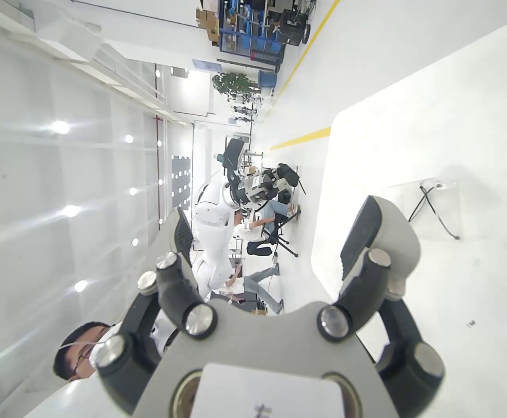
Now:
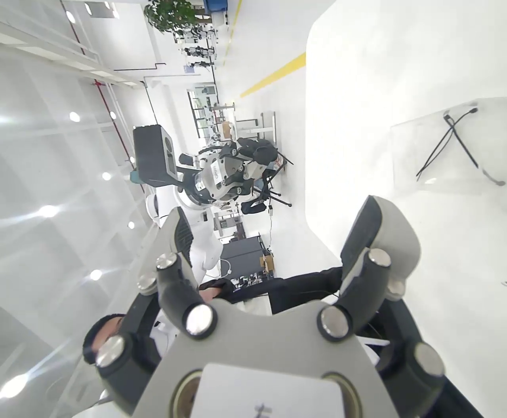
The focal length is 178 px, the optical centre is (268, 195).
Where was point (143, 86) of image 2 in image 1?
[192, 126]
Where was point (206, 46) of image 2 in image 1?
[251, 107]
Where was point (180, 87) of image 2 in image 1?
[221, 133]
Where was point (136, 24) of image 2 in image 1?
[202, 85]
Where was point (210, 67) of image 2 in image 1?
[250, 122]
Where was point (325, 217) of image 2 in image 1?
[328, 261]
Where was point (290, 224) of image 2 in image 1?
[292, 276]
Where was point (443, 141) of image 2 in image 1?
[420, 204]
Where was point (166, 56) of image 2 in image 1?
[217, 109]
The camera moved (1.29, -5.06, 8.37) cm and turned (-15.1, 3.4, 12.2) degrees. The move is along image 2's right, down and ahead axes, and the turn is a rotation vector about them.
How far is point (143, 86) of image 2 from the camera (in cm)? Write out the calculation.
Same point in image 1: (192, 126)
Lens distortion: small
With the camera's turn undone = (192, 126) rotated by (15.1, -3.4, -12.2) degrees = (146, 85)
Shift in x = 146 − 143 = 3 px, too small to triangulate
Depth ≈ 566.5 cm
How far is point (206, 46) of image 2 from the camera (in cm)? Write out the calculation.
Same point in image 1: (251, 107)
Lens distortion: small
With the camera's turn undone = (251, 107) rotated by (15.1, -3.4, -12.2) degrees = (208, 45)
Shift in x = 208 − 206 = 2 px, too small to triangulate
Depth ≈ 536.9 cm
